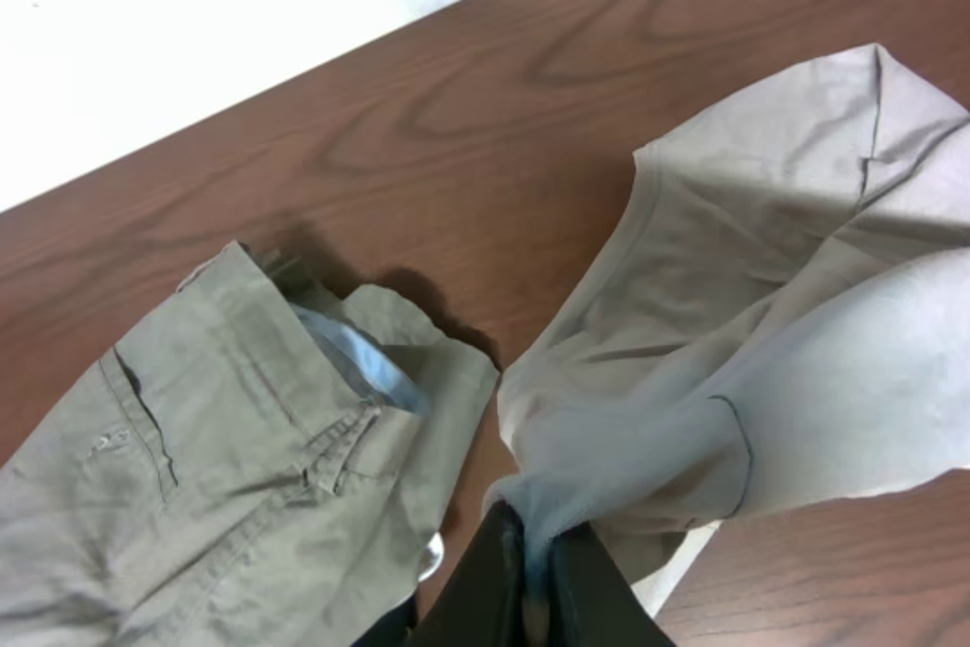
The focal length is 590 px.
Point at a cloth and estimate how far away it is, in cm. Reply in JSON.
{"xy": [211, 513], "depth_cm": 30.5}
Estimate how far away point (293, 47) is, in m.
0.509
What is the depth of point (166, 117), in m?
0.540
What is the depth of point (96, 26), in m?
0.444
